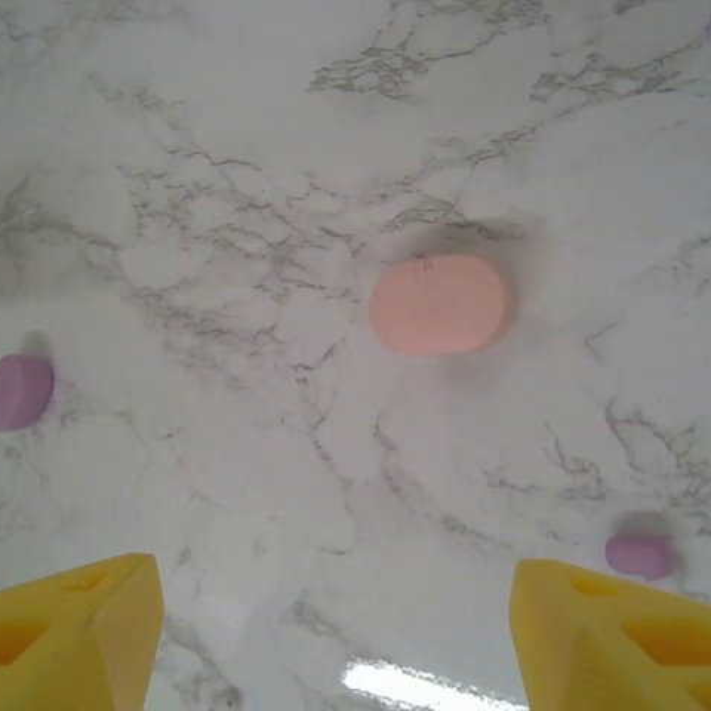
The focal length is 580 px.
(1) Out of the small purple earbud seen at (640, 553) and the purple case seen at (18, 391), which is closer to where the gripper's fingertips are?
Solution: The small purple earbud.
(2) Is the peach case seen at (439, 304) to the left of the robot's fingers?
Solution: No.
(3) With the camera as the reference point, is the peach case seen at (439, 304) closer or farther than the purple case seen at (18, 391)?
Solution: Closer.
